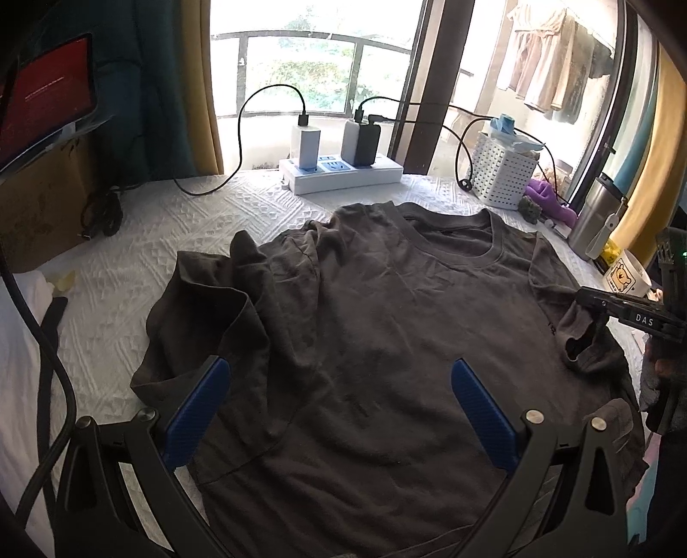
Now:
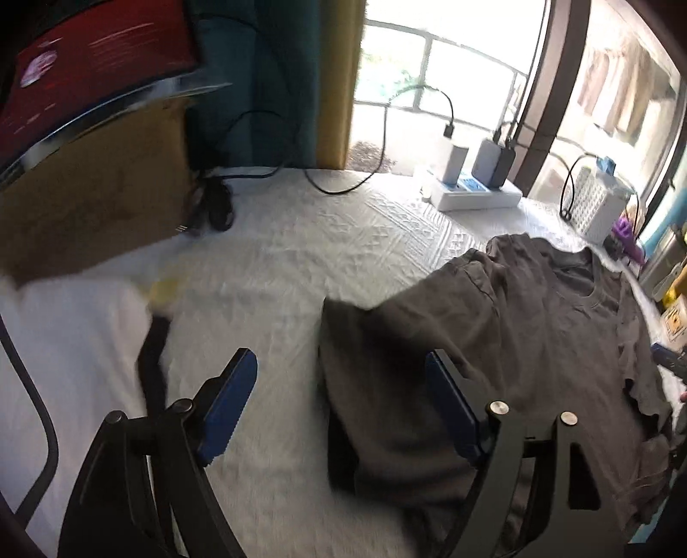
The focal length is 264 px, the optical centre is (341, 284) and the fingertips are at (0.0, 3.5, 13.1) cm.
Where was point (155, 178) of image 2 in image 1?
[63, 199]
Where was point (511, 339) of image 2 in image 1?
[333, 298]
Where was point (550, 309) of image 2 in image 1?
[408, 269]
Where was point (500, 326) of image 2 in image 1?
[318, 285]
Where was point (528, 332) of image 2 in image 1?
[364, 291]
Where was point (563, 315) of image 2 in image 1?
[431, 275]
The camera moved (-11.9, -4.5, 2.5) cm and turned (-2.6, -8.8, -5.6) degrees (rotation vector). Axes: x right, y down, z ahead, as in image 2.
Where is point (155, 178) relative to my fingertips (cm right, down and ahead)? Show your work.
Match in image 1: (63, 199)
Lens distortion: too large to triangulate
Estimated depth ~ 17.5 cm
Right of the camera ~ -16.3 cm
Down from the camera ~ -9.3 cm
Offset = (right, down, depth) - fingertips = (-16.3, -9.3, 17.5) - (0.0, 3.5, 13.1) = (-16.3, -12.8, 4.4) cm
Between the fingers? no
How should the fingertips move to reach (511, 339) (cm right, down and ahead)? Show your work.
Match in image 1: (333, 298)
Lens distortion: too large to triangulate
Estimated depth ~ 18.6 cm
Right of the camera ~ 14.4 cm
Down from the camera ~ 4.7 cm
Offset = (right, down, depth) - fingertips = (14.4, 4.7, 18.6) - (0.0, 3.5, 13.1) = (14.4, 1.2, 5.5) cm
Between the fingers? no
